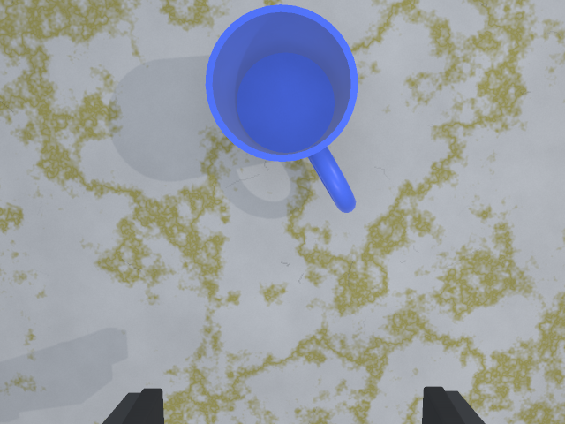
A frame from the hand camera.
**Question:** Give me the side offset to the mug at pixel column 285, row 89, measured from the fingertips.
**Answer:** Approximately 4 millimeters to the left.

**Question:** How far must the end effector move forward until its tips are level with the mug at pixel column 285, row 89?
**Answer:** Still 172 millimeters.

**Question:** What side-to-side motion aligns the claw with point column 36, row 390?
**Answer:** Maybe 172 millimeters to the left.

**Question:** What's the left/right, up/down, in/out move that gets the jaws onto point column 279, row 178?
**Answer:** The move is 9 millimeters to the left, 50 millimeters up and 175 millimeters forward.

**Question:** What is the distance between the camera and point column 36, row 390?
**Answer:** Somewhere near 307 millimeters.

